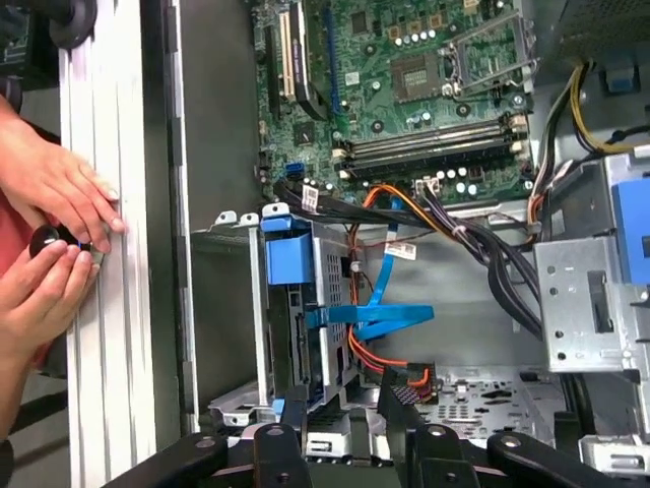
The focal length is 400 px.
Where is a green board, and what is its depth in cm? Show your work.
Location: (364, 29)
Edges: (259, 102), (527, 102)
Span in the image = 527 − 259 = 268 px
Physical span ≈ 25.1 cm
Depth = focal length × physical span / span in the image = 400 × 25.1 / 268 = 37.5 cm
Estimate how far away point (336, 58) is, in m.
0.391
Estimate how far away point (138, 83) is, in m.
0.493
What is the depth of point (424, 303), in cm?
36.8
